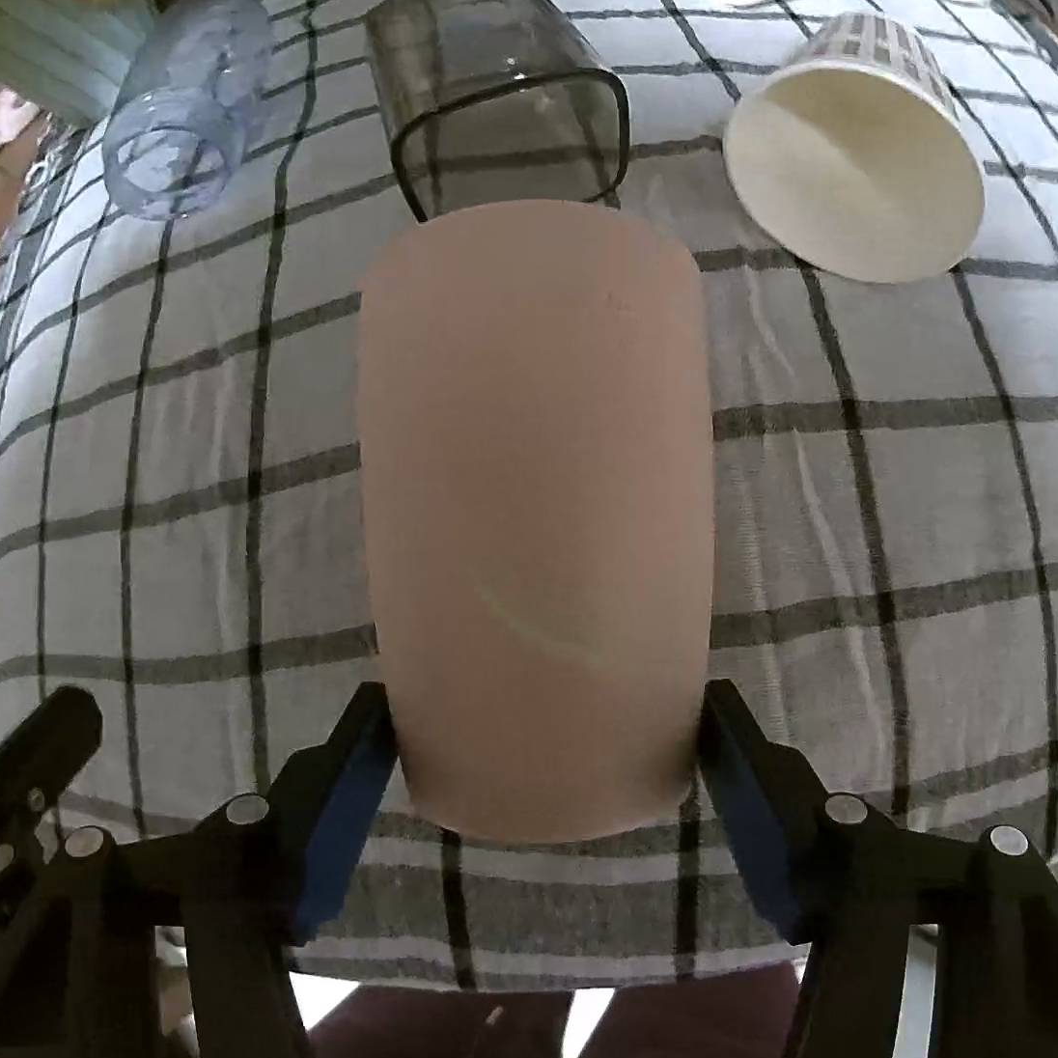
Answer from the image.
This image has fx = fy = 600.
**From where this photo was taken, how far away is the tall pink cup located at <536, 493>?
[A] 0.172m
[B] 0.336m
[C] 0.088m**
C

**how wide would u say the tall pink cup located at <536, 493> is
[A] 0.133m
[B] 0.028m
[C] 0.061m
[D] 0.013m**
C

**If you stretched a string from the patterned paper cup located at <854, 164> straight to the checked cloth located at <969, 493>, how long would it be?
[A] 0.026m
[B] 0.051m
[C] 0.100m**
C

